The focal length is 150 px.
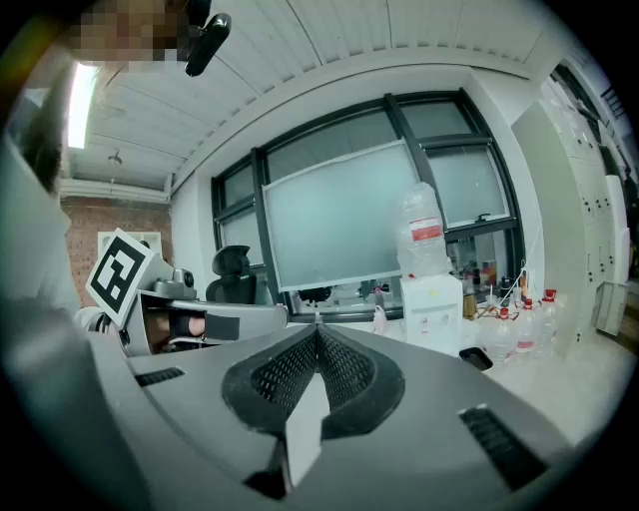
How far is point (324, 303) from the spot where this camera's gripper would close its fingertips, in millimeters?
1643

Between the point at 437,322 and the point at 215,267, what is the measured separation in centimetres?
123.6

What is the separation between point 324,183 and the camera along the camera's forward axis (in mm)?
1410

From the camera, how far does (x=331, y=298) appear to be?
161.8 centimetres

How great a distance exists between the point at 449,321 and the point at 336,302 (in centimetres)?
114.8

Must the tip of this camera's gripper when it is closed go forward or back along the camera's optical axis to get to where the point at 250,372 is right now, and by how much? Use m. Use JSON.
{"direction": "back", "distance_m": 0.057}

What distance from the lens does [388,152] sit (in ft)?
3.860

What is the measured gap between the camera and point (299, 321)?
158.4 centimetres

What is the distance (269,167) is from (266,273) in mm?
1316

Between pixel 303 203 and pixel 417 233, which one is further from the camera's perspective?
pixel 303 203

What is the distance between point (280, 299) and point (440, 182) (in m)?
2.011

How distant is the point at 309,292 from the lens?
1.709 m

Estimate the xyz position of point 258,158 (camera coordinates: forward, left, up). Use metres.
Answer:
(1.608, 0.749, 1.153)

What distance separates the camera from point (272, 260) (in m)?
1.659

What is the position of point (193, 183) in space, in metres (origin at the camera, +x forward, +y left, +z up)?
(1.732, 1.866, 1.016)

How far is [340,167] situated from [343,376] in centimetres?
156.7

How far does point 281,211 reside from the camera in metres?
1.612

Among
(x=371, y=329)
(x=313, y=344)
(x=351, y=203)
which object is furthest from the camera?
(x=351, y=203)

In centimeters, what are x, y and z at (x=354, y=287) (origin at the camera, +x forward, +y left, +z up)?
(151.3, -37.6, -38.1)

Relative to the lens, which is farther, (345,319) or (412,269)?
(345,319)

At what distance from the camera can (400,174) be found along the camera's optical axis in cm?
116.8

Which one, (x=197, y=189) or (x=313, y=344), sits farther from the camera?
(x=197, y=189)

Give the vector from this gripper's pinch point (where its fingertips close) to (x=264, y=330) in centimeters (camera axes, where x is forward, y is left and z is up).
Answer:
(0.8, 4.0, -1.5)

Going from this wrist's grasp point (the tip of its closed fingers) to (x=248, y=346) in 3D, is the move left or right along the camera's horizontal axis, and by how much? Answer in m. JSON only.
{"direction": "left", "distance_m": 0.032}

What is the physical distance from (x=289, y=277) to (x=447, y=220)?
5.442 feet

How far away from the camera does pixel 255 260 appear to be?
1.789 m

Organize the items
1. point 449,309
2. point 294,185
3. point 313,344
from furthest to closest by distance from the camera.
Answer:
point 294,185 > point 449,309 > point 313,344
